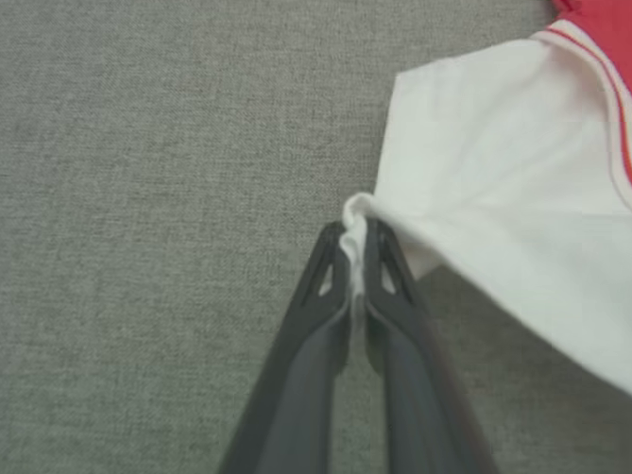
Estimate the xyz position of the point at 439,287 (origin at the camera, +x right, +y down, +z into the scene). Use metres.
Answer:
(0.036, 0.014, 0.132)

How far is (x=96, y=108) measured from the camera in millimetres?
158

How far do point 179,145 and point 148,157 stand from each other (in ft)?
0.033

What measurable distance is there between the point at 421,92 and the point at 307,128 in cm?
4.0

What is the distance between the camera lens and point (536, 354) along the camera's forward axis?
0.123 metres

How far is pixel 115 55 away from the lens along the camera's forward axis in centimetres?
16.8

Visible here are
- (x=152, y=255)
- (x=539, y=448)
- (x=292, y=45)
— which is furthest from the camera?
(x=292, y=45)

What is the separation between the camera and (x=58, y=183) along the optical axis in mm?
147

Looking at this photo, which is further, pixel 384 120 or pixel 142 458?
pixel 384 120

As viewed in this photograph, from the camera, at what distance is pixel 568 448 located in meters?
0.116

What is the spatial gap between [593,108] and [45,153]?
0.180m

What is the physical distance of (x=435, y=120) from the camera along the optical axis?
0.142 metres

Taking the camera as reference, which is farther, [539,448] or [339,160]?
[339,160]

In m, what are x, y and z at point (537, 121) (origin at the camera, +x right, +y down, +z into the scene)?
(0.071, -0.037, 0.142)

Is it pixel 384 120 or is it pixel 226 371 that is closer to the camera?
pixel 226 371

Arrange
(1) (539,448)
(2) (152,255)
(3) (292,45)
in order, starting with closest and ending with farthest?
(1) (539,448), (2) (152,255), (3) (292,45)

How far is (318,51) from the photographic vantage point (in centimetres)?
16.6

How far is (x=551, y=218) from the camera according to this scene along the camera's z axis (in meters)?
0.127

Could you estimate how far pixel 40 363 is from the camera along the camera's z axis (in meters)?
0.127

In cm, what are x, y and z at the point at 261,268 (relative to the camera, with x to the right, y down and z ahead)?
(-1.6, 0.9, 13.4)

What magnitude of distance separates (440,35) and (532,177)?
0.228 feet

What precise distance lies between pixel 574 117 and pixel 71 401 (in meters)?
0.170

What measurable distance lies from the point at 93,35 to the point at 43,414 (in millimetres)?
134
